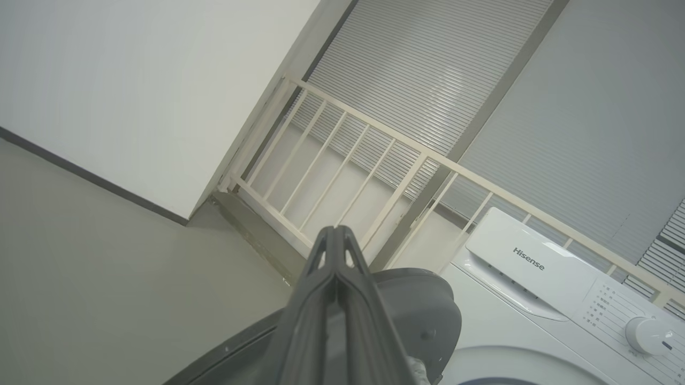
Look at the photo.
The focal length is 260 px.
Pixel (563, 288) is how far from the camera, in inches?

14.8 inches.

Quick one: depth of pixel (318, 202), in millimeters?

1388 millimeters.

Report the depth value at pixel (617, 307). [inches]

13.6 inches.

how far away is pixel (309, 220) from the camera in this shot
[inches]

55.5 inches.

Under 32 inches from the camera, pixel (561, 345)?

Yes.

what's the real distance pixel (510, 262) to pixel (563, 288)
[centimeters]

7.7 centimeters.

